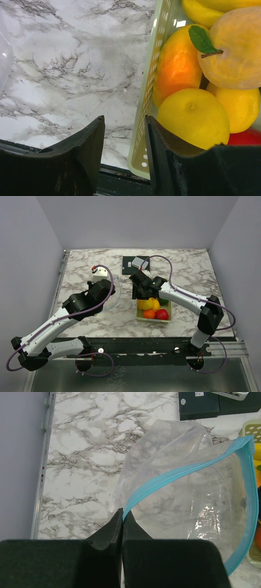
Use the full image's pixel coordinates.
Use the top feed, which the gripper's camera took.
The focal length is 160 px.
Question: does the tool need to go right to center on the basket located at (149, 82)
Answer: Yep.

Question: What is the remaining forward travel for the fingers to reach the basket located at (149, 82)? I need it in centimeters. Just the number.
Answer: 6.1

